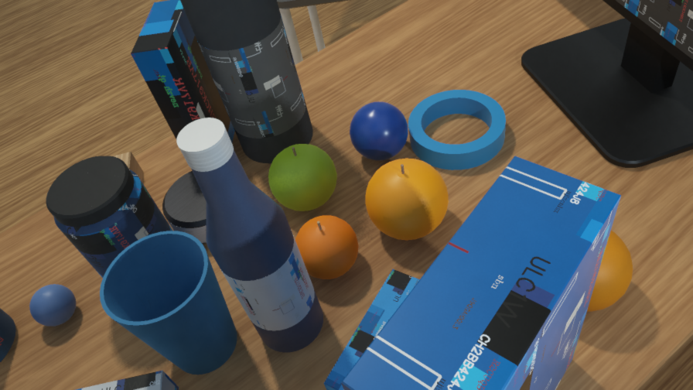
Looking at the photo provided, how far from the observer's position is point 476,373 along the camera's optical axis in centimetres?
25.0

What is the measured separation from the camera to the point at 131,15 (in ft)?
8.094

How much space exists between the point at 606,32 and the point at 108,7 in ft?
7.931

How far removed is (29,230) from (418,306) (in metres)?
0.546

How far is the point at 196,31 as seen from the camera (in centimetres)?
54.0

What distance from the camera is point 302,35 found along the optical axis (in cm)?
213.9

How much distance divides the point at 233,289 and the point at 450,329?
21.4cm

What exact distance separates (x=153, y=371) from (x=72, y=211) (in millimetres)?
157

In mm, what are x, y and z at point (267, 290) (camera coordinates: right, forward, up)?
(-58, 419, -71)

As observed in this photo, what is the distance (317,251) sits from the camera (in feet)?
1.634

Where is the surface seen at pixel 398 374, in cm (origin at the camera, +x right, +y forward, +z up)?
(2.4, 25.5, -8.1)

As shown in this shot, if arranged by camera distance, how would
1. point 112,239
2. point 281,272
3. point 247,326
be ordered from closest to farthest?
point 281,272 → point 112,239 → point 247,326

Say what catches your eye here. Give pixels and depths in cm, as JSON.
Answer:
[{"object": "bottle", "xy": [251, 241], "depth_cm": 38.4}, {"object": "ball", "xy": [52, 305], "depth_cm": 52.7}, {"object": "cup", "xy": [162, 288], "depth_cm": 48.8}]

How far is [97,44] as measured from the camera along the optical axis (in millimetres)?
2351

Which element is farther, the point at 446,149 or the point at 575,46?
the point at 575,46

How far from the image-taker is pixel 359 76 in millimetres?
737

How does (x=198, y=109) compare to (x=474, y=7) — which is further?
(x=474, y=7)

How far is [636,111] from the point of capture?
60.0cm
